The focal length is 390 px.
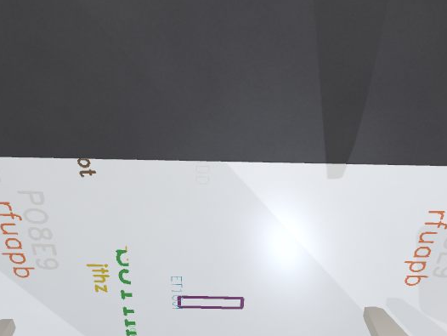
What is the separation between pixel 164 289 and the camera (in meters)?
0.155

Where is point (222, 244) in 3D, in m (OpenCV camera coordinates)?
(0.000, 0.028, 0.144)

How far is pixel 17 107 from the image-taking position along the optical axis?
0.385ft

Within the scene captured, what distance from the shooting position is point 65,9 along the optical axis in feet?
0.341

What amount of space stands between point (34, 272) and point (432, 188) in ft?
0.493

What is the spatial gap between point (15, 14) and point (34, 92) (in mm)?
22

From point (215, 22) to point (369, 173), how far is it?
0.070 m

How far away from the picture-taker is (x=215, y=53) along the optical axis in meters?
0.110

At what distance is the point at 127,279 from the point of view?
152mm

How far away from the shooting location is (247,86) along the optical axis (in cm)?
11.5

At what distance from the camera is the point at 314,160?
0.419ft

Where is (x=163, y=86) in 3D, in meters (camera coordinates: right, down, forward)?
(-0.018, -0.024, 0.115)

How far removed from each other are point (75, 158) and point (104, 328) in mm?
83

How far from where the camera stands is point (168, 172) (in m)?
0.129

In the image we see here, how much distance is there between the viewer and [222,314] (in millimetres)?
163

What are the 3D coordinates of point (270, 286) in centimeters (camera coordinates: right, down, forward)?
(1.9, 4.7, 15.5)
